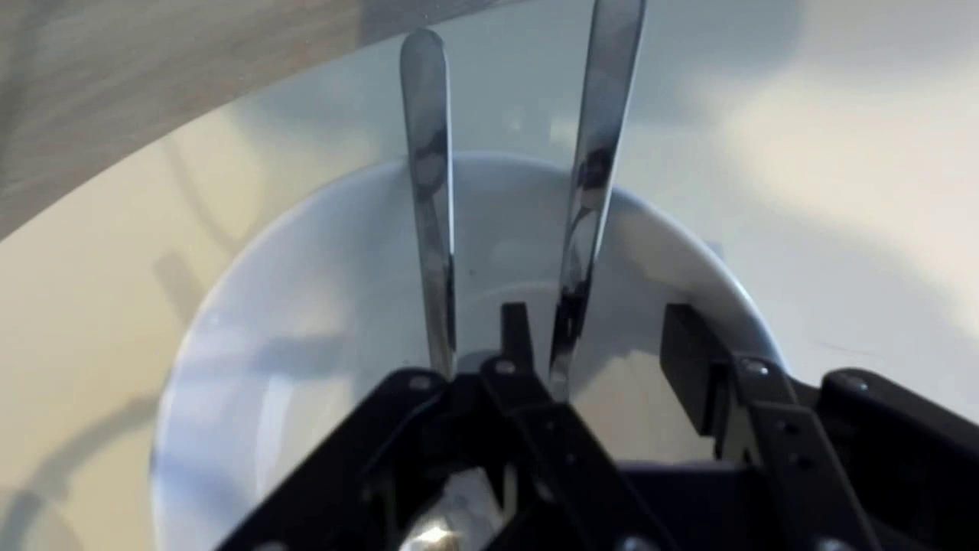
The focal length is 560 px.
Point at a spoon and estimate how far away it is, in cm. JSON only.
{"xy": [434, 206], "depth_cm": 15.1}
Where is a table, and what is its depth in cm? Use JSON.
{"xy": [99, 253], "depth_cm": 22.4}
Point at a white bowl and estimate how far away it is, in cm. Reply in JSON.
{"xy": [236, 330], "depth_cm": 15.5}
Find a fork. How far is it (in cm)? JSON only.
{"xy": [590, 184], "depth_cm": 14.0}
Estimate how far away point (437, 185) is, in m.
0.15
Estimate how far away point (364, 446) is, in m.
0.10
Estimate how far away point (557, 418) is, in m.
0.10
